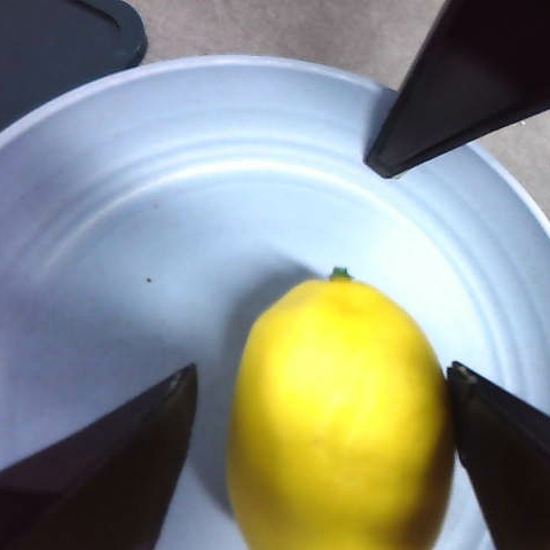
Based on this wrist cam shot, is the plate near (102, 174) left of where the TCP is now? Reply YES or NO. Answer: YES.
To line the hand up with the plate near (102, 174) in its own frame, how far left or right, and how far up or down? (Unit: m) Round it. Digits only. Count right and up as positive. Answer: (-0.08, 0.04)
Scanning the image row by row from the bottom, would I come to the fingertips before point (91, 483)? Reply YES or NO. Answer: NO.
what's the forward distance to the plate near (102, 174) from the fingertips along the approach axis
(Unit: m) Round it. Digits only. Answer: 0.08
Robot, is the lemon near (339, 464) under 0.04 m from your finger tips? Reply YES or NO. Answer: YES.
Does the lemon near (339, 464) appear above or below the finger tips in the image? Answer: Below.
